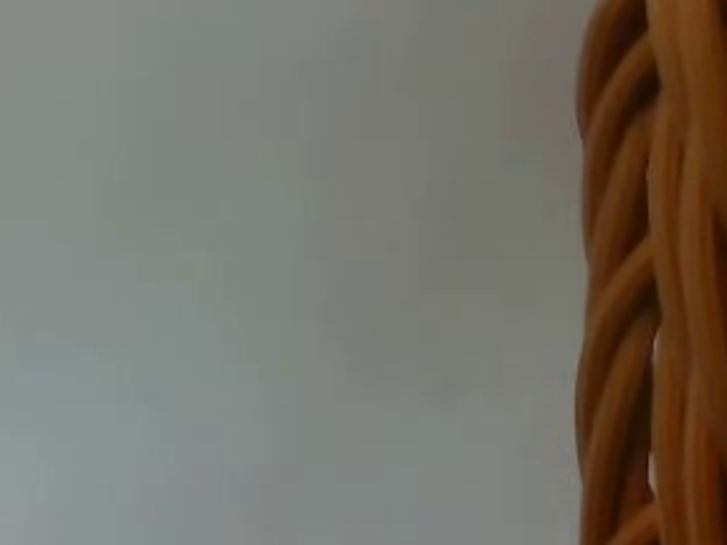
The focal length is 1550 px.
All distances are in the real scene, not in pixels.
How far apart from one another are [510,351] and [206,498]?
0.083 m

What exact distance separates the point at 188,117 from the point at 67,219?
0.034 m

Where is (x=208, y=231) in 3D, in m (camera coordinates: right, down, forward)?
(-0.031, -0.008, 0.315)

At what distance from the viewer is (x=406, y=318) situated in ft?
1.121

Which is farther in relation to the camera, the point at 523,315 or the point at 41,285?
the point at 523,315

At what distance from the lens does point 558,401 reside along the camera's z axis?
1.198 ft

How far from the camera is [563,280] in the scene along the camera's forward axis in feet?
1.200

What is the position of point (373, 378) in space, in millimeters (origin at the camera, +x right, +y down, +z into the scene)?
(2, 23, 337)

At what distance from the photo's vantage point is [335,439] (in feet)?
1.090

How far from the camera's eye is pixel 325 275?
330mm

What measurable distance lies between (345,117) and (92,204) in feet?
0.203

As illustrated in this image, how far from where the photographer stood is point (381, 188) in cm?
33.8

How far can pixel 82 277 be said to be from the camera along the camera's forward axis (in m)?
0.299

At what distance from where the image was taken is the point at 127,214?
30.5cm

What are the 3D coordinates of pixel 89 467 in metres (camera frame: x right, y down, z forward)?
(-0.053, 0.038, 0.301)

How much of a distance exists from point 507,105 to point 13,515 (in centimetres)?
14.5

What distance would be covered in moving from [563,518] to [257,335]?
0.093 m

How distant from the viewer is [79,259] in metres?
0.299

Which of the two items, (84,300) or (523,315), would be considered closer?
(84,300)

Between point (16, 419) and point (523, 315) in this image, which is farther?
point (523, 315)
